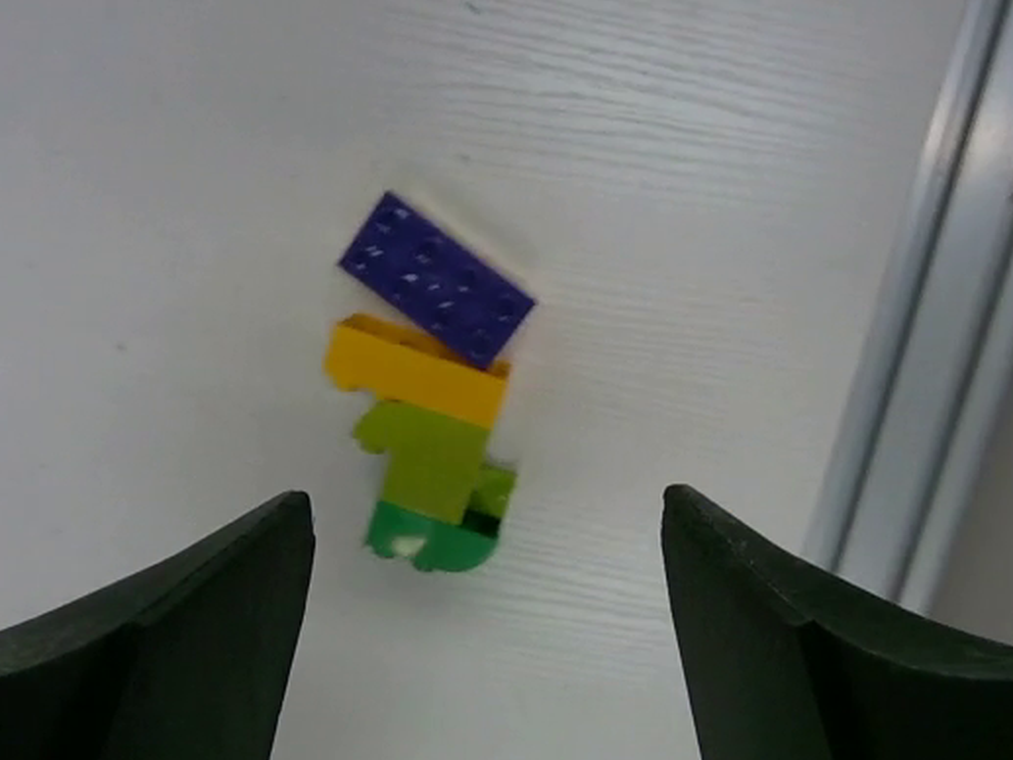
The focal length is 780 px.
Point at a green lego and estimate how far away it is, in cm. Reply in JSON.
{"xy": [437, 449], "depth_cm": 27.5}
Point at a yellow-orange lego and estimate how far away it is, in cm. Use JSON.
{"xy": [394, 361], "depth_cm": 26.8}
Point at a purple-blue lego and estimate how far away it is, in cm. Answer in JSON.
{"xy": [402, 257], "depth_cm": 26.0}
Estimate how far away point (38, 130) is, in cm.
28.7
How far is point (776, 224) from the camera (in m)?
0.281
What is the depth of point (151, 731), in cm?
8.4
